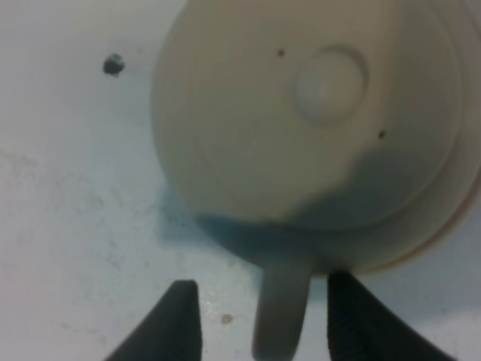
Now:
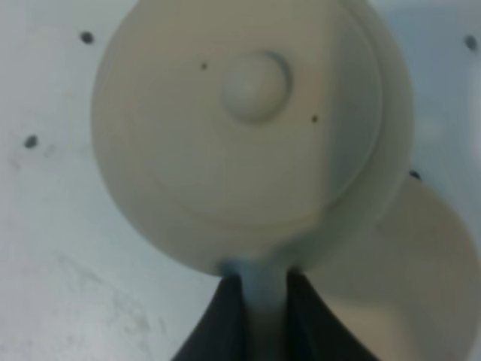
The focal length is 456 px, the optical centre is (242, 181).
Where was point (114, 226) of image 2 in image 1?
[32, 97]
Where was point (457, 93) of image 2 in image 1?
out of view
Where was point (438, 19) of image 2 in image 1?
out of view
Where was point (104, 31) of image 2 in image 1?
out of view
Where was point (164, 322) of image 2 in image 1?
[121, 196]
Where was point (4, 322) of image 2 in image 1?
out of view
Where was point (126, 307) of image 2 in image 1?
[74, 190]
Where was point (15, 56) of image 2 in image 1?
out of view
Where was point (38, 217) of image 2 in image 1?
out of view
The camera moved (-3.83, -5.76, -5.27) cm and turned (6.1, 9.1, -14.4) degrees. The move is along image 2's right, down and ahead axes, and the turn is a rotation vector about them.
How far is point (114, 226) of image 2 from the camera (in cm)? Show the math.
Same point in image 1: (32, 97)
Lens distortion: small
With the camera's turn undone = (32, 97) rotated by (-6.1, -9.1, 14.4) degrees = (-33, 79)
Disparity in x = -33 - 114 = -147 px
Pixels from centre = -33 - 242 = -275 px
Depth = (focal length · move right - pixels from centre · move ahead) / disparity = (456 · (-3.83) - (-275) · (-5.27)) / (-147) = (-1746.48 - 1449.25) / (-147) = -3195.73 / (-147) = 21.7 cm
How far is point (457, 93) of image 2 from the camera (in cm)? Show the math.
Same point in image 1: out of view, so can't triangulate
Estimated depth ≈ 22.8 cm
